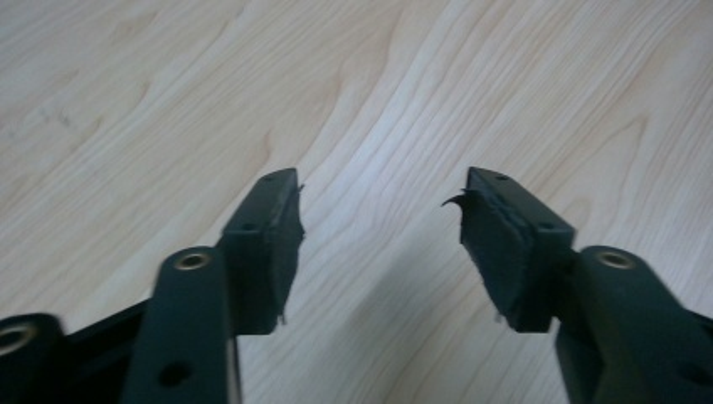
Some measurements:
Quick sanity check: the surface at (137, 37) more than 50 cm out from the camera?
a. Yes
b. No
b

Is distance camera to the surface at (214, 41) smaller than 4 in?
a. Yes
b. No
b

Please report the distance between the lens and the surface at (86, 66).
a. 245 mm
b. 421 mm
a

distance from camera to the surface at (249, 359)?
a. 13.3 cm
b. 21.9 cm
a

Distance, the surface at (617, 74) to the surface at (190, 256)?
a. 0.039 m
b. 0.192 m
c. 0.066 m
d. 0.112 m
b

